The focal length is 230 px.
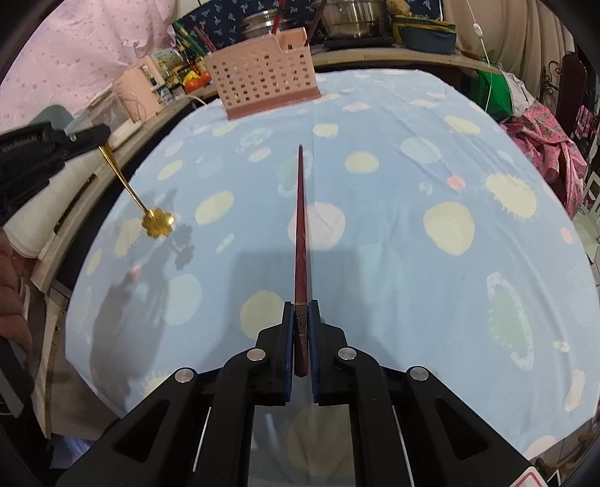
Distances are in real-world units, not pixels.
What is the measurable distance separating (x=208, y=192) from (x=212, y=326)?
0.530ft

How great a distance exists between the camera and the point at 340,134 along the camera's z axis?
0.819ft

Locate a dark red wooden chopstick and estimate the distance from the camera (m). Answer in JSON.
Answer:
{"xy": [300, 232], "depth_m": 0.171}

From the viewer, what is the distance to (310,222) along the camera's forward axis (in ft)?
0.605

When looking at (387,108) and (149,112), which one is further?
(149,112)

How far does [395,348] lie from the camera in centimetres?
11.7

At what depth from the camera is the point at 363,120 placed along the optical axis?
260 millimetres

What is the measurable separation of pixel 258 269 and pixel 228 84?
36.6 centimetres

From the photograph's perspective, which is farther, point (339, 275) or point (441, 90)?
point (441, 90)

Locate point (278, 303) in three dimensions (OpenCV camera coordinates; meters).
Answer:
(-0.015, 0.034, 0.152)

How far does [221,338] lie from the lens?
0.478 feet

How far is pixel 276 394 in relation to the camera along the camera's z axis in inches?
2.38

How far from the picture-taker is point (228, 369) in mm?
65

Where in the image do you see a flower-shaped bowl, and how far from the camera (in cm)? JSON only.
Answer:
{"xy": [158, 223], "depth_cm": 16.1}

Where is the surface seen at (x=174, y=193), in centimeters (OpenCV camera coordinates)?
(-17.1, -7.9, 27.3)

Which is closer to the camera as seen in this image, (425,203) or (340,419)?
(340,419)

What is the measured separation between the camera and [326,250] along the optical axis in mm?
167

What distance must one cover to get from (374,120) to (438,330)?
0.258 m

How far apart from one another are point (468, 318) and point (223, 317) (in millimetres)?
165
